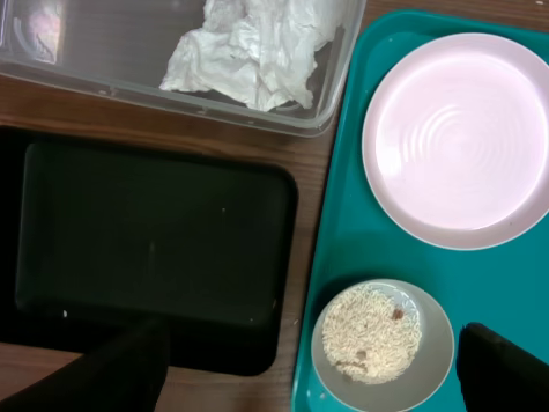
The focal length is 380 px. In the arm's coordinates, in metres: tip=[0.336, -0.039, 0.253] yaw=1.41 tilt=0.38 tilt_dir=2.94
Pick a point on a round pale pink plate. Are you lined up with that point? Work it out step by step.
Round pale pink plate: pixel (468, 138)
Spot straight below the gripper: (308, 220)
Gap right in the image ≈ 0.144 m
Gap up in the image ≈ 0.077 m
Image right, in the arm's axes = (cos(yaw), sin(yaw)) = (cos(1.41), sin(1.41)) = (0.160, 0.987)
Image up, in the arm's axes = (-sin(yaw), cos(yaw)) = (-0.987, 0.160)
Move = gap right * image right + gap up * image up = 0.144 * (0.160, 0.987) + 0.077 * (-0.987, 0.160) = (-0.053, 0.154) m
Target = tip + move = (0.336, -0.039) + (-0.053, 0.154) = (0.283, 0.115) m
Length of the move = sqrt((-0.053)^2 + 0.154^2) = 0.163 m
Lined up (within 0.02 m)? 0.163 >= 0.02, so no
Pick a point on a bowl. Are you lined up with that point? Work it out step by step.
Bowl: pixel (399, 395)
Spot straight below the gripper: (308, 220)
Gap right in the image ≈ 0.081 m
Gap up in the image ≈ -0.152 m
Image right, in the arm's axes = (cos(yaw), sin(yaw)) = (cos(1.41), sin(1.41)) = (0.160, 0.987)
Image up, in the arm's axes = (-sin(yaw), cos(yaw)) = (-0.987, 0.160)
Move = gap right * image right + gap up * image up = 0.081 * (0.160, 0.987) + (-0.152) * (-0.987, 0.160) = (0.163, 0.056) m
Target = tip + move = (0.336, -0.039) + (0.163, 0.056) = (0.499, 0.017) m
Length of the move = sqrt(0.163^2 + 0.056^2) = 0.172 m
Lined up (within 0.02 m)? 0.172 >= 0.02, so no
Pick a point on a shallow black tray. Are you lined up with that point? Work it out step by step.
Shallow black tray: pixel (126, 234)
Spot straight below the gripper: (308, 220)
Gap right in the image ≈ -0.170 m
Gap up in the image ≈ -0.013 m
Image right, in the arm's axes = (cos(yaw), sin(yaw)) = (cos(1.41), sin(1.41)) = (0.160, 0.987)
Image up, in the arm's axes = (-sin(yaw), cos(yaw)) = (-0.987, 0.160)
Move = gap right * image right + gap up * image up = -0.170 * (0.160, 0.987) + (-0.013) * (-0.987, 0.160) = (-0.014, -0.170) m
Target = tip + move = (0.336, -0.039) + (-0.014, -0.170) = (0.322, -0.209) m
Length of the move = sqrt((-0.014)^2 + (-0.170)^2) = 0.171 m
Lined up (within 0.02 m)? 0.171 >= 0.02, so no
